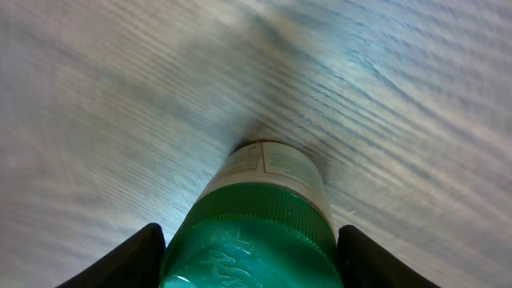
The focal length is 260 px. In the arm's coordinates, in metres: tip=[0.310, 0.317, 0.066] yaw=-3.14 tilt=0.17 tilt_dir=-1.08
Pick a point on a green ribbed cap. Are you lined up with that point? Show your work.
Green ribbed cap: at (253, 240)
Spot straight below the gripper: (253, 237)
Gap right in the picture ~ 0.001 m
Gap up in the picture ~ 0.011 m
Picture right, in the arm's axes = (cos(yaw), sin(yaw)) = (cos(-3.14), sin(-3.14)) = (-1.000, -0.002)
Picture up, in the arm's axes = (-sin(yaw), cos(yaw)) = (0.002, -1.000)
Move = gap right * picture right + gap up * picture up = 0.001 * (-1.000, -0.002) + 0.011 * (0.002, -1.000) = (-0.001, -0.011) m
Goal = tip + move = (0.310, 0.317) + (-0.001, -0.011) = (0.309, 0.306) m
Distance to move = sqrt((-0.001)**2 + (-0.011)**2) = 0.011 m
Lined up (within 0.02 m)? 0.011 < 0.02, so yes
